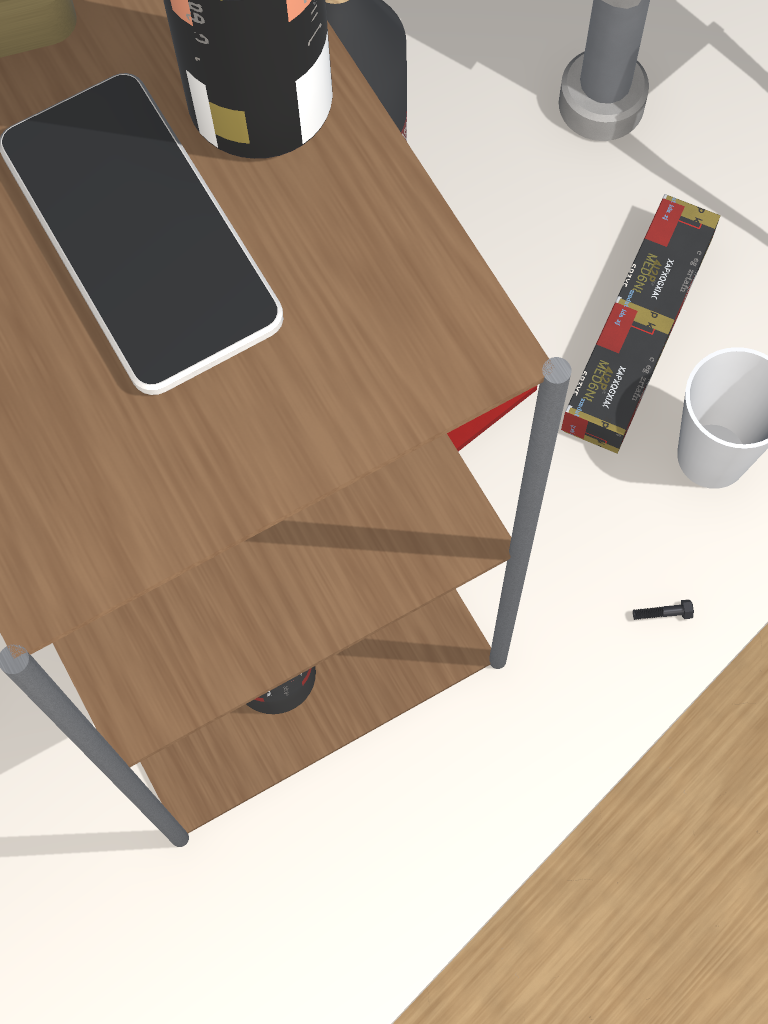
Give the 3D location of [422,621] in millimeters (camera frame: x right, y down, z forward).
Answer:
(28, 79, 1184)

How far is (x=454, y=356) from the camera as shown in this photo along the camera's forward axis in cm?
70.4

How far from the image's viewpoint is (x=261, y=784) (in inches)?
45.15

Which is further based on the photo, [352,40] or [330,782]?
[330,782]

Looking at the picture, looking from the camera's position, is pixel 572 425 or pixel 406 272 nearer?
pixel 406 272

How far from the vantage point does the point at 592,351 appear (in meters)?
1.22

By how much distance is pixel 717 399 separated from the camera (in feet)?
3.93

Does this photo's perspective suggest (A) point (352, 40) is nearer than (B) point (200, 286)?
No

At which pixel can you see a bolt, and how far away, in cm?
(666, 611), 117.9 cm

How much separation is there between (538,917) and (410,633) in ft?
3.19

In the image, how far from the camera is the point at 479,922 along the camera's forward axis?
111.9 centimetres

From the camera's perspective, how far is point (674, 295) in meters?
1.23

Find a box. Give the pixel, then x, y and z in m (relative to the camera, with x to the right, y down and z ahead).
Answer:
[640,324], at (0.191, -0.140, 1.223)

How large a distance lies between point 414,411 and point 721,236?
668 mm

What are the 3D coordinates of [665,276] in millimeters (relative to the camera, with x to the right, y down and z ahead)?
(212, -177, 1235)

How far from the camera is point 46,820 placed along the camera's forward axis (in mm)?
1146

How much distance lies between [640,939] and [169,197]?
152.5cm

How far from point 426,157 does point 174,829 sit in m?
0.57

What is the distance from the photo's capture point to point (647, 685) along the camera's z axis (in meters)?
1.17
